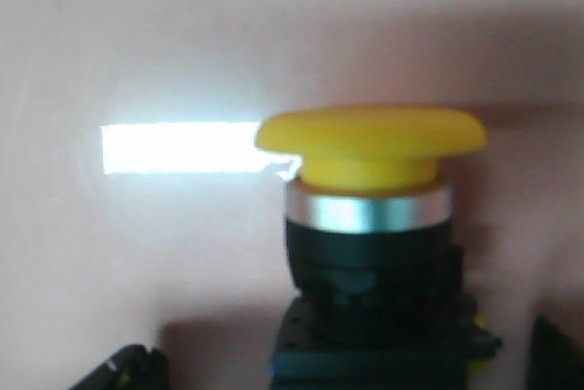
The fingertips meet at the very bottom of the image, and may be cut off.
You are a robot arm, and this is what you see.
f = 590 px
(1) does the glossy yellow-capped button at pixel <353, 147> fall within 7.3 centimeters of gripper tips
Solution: yes
